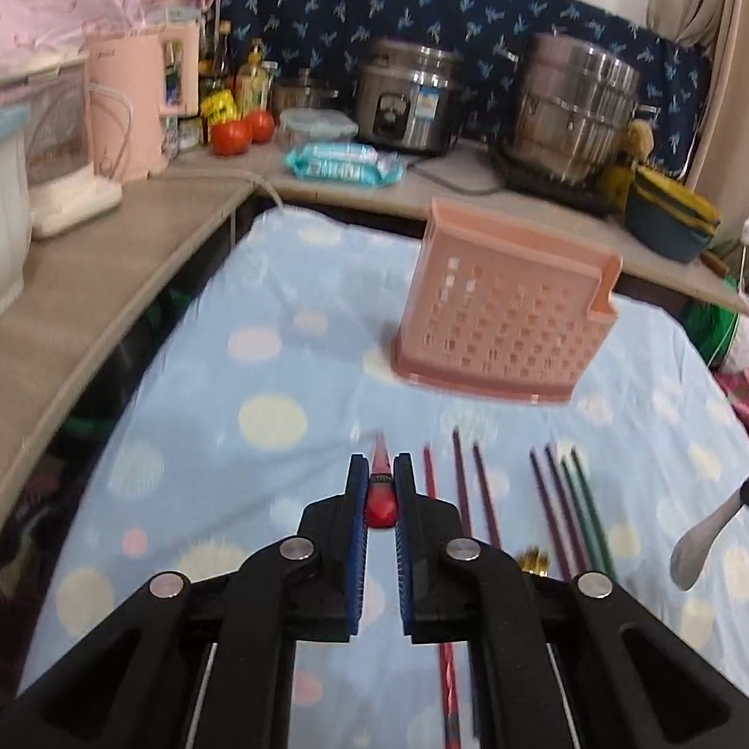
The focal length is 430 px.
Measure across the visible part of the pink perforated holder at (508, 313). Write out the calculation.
Real span ≈ 15.8 cm
Opposite edges: (485, 395), (534, 225)
Span in the image = sqrt((534 - 485)^2 + (395 - 225)^2) = 177 px
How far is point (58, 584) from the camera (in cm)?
18.4
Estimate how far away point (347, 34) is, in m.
0.926
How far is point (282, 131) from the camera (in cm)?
88.8
